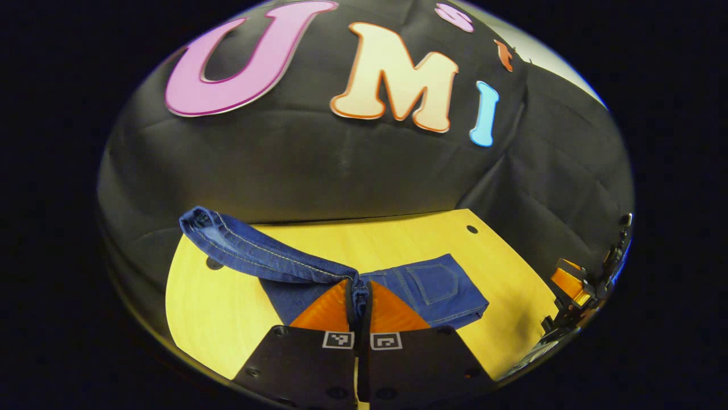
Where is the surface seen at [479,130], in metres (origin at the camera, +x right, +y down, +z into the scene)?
(0.394, -0.302, 0.478)

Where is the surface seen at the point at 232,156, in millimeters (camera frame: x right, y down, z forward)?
(-265, -119, 282)

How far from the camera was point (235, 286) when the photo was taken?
0.274 metres

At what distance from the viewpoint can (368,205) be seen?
0.523 meters

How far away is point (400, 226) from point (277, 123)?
1.542 feet

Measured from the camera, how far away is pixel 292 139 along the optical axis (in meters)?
0.311

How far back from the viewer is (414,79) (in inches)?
11.77

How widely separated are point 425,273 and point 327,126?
1.356 ft

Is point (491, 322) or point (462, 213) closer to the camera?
point (491, 322)

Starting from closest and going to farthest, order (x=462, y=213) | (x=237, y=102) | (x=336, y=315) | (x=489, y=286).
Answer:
(x=336, y=315), (x=237, y=102), (x=489, y=286), (x=462, y=213)

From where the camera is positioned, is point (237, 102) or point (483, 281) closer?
point (237, 102)

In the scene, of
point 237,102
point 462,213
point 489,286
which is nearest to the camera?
point 237,102

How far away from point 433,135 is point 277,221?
1.634 ft

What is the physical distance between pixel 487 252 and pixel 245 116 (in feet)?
2.546

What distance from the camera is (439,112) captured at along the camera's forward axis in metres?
0.386

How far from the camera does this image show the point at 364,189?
1.546ft

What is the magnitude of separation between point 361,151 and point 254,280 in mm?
396

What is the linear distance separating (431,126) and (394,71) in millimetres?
196

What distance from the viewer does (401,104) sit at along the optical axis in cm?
33.5

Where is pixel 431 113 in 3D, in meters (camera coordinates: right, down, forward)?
(0.172, -0.272, 0.380)

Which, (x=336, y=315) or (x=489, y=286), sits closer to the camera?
(x=336, y=315)

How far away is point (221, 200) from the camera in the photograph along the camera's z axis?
34.1 cm

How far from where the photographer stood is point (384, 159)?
42.5 cm
